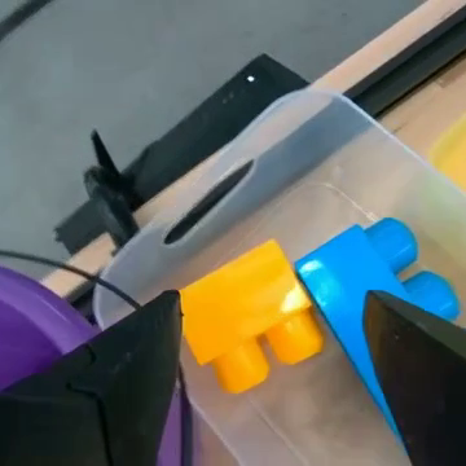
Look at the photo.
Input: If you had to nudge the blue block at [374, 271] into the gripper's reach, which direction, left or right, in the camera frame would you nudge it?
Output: Left
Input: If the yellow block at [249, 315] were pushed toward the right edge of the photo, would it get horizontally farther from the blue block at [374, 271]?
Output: No
